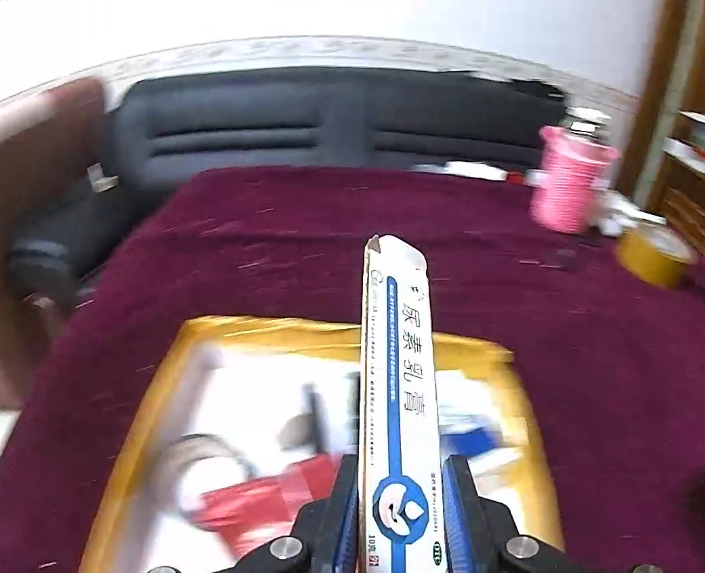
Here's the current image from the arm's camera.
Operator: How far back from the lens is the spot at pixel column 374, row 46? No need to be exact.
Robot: 1.46m
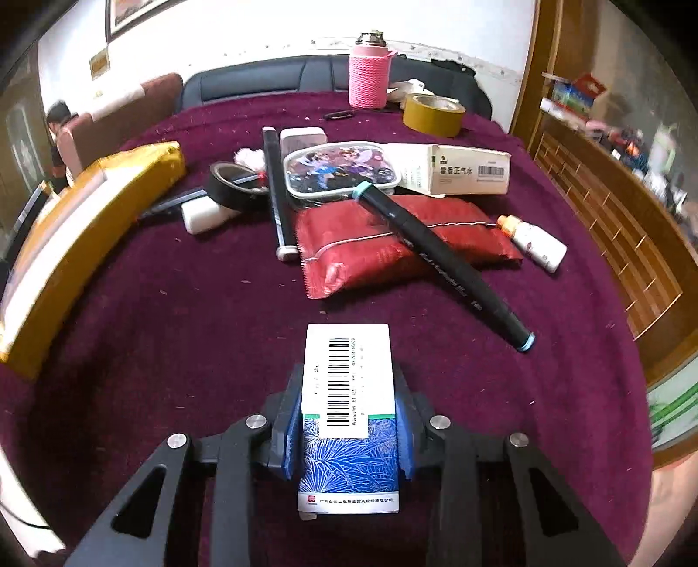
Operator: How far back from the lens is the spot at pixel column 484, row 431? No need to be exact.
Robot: 0.12m
